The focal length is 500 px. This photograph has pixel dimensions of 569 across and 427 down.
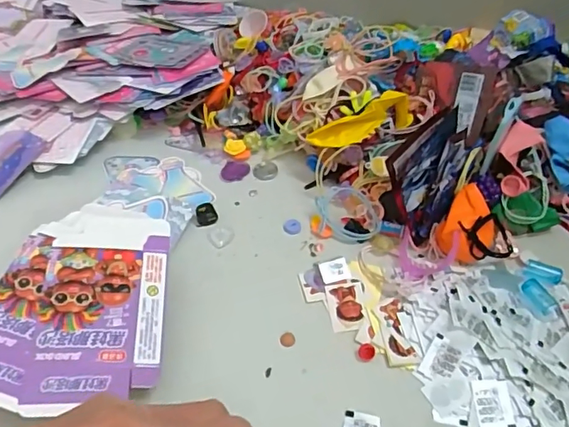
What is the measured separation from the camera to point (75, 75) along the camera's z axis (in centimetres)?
56.1

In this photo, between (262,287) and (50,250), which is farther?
(262,287)

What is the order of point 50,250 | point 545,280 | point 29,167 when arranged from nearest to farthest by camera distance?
point 50,250 → point 545,280 → point 29,167

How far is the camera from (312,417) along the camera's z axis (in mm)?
343

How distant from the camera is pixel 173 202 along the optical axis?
0.466 meters

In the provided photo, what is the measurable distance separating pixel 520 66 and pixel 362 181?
206 mm

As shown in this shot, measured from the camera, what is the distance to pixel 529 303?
39.4 cm

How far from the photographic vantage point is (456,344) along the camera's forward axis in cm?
36.5

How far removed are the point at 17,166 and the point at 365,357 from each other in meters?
0.374

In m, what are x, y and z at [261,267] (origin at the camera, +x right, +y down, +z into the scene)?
(-0.020, 0.046, 0.432)

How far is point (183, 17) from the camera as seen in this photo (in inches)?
25.53

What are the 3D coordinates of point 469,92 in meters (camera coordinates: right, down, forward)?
(0.172, -0.113, 0.467)

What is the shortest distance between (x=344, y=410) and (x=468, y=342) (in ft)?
0.339

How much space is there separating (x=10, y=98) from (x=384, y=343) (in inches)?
18.19

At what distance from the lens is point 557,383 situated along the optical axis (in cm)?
35.1

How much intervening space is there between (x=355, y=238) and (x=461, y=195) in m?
0.096

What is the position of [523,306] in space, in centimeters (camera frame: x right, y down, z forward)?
(18.6, 7.2, 39.1)

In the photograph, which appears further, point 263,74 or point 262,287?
point 263,74

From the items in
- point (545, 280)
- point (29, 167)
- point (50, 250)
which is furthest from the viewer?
point (29, 167)

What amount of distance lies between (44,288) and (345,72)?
0.329 meters

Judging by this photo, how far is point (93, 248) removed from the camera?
378mm

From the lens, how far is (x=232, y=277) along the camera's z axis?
0.425 meters

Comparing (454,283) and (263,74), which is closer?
(454,283)
